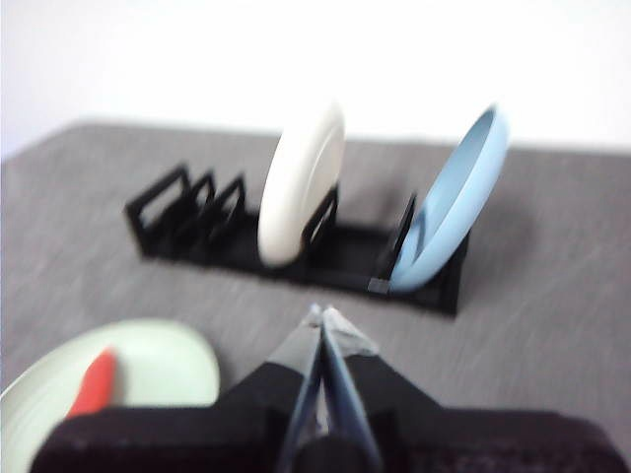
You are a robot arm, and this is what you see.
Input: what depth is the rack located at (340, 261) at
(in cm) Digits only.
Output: 53.3
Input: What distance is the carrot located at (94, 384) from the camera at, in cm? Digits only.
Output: 39.9
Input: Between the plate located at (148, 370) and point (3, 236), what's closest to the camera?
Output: plate located at (148, 370)
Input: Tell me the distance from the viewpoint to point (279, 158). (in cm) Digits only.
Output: 40.1
